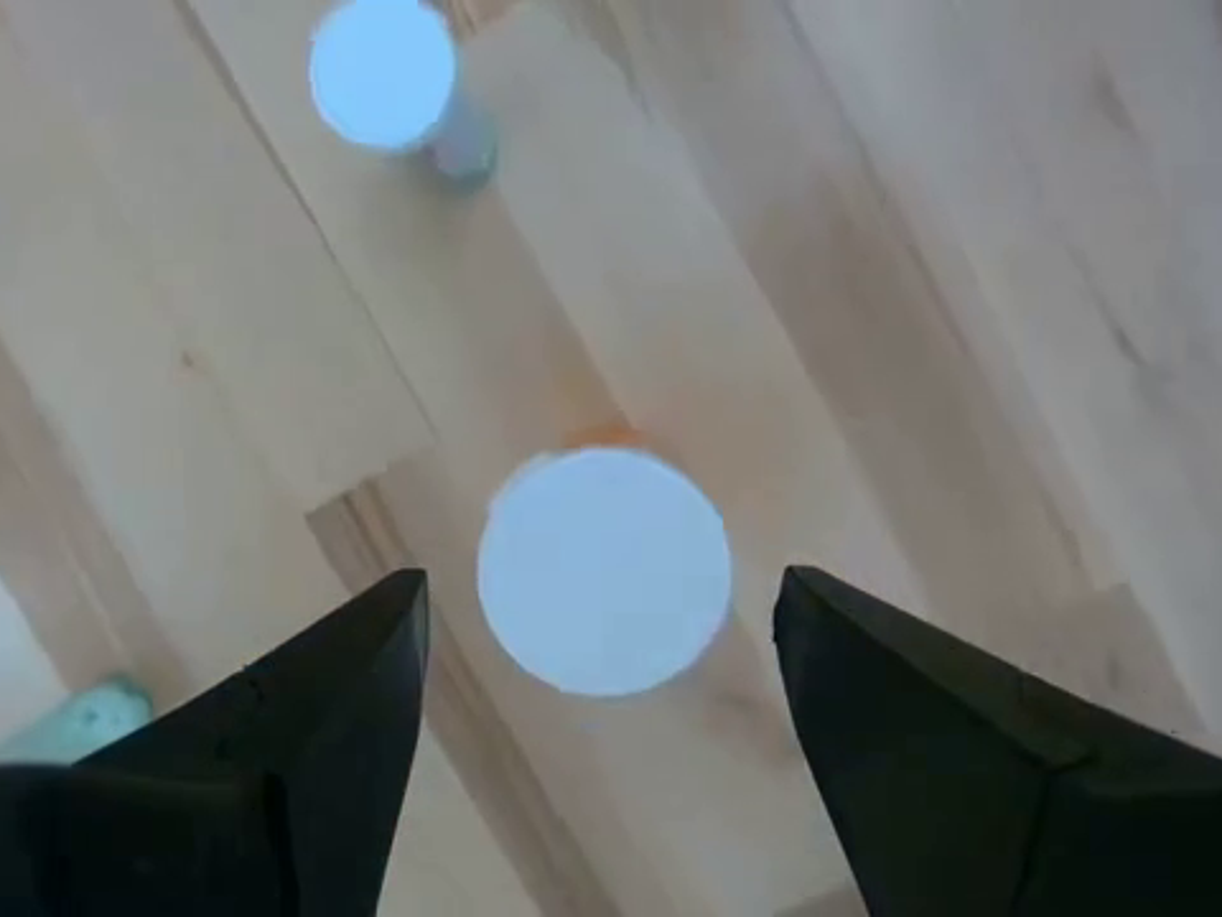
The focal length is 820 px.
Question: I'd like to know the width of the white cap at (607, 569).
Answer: 43 mm or so.

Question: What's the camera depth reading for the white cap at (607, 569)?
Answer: The white cap at (607, 569) sits about 143 mm away.

